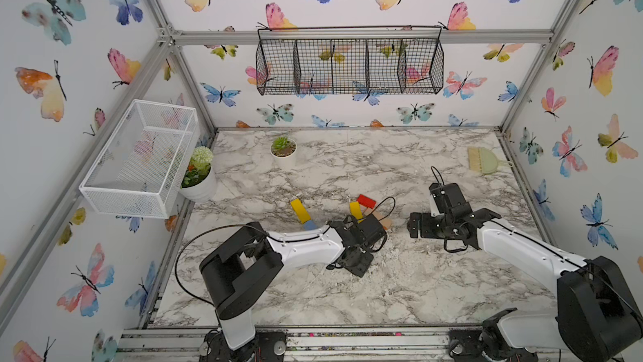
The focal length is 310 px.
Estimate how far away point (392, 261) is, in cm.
89.7
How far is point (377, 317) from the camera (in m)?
0.804
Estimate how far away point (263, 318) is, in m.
0.801
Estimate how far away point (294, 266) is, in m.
0.542
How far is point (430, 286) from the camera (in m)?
0.853
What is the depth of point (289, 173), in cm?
109.8
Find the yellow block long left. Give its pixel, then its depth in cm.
(304, 217), 98.3 cm
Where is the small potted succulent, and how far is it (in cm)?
(283, 149), 105.8 cm
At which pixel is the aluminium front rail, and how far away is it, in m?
(423, 345), 0.764 m
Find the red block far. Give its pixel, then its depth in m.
(365, 201), 1.032 m
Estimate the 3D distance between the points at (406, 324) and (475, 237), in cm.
34.4
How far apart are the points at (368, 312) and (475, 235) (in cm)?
37.3
